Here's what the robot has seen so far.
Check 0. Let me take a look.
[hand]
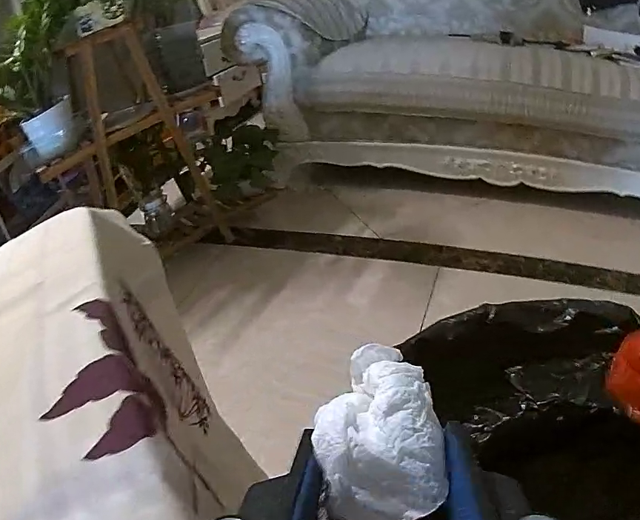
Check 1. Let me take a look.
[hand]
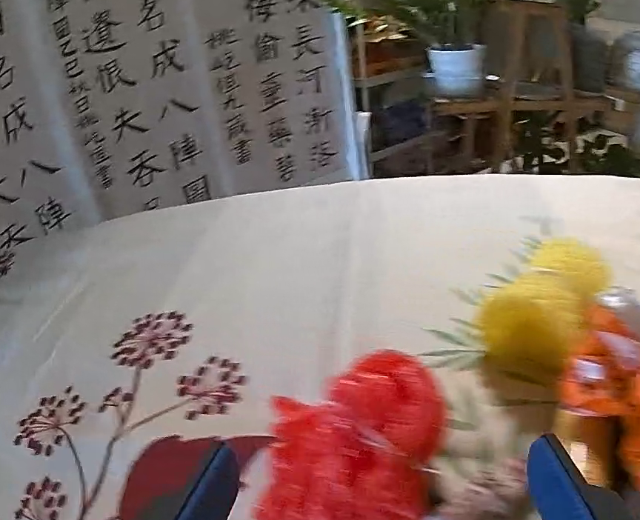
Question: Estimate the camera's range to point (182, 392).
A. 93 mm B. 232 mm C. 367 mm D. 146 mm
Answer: B.

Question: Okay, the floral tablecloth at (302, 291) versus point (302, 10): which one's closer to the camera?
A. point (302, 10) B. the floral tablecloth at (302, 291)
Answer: B.

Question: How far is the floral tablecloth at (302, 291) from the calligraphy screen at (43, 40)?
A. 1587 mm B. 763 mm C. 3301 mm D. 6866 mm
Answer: B.

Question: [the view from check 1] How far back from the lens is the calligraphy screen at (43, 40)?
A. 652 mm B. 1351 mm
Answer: A.

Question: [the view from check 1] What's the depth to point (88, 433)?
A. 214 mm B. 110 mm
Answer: A.

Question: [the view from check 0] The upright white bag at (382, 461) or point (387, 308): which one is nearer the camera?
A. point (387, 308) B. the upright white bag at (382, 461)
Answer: B.

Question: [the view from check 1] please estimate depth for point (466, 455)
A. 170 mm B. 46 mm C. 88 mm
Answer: A.

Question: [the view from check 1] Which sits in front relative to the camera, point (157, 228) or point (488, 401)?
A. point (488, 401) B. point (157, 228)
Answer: A.

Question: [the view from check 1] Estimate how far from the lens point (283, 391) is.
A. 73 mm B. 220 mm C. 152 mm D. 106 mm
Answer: B.

